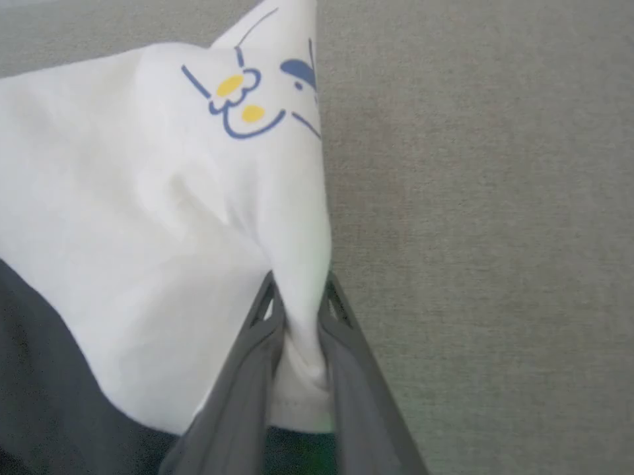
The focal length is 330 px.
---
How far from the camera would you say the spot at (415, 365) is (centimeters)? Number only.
14.3

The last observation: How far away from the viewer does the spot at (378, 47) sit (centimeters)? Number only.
21.5

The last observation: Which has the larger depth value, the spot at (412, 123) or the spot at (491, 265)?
spot at (412, 123)

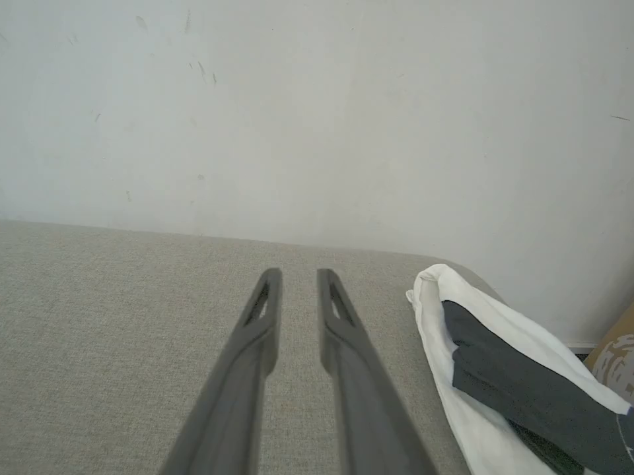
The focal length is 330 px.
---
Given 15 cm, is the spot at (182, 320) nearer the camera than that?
no

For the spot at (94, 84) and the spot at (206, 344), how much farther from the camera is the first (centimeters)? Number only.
17.6

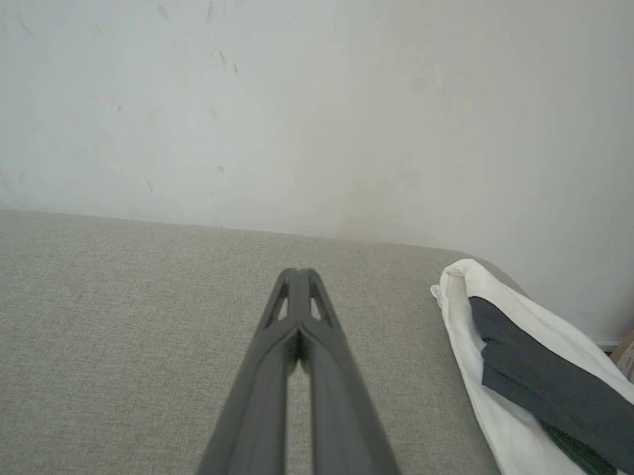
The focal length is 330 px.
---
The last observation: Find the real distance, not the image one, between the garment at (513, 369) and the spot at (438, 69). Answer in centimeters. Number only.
39.7

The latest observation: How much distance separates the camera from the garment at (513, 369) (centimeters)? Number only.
24.8

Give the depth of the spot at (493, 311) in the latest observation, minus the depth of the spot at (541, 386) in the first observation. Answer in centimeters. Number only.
14.6

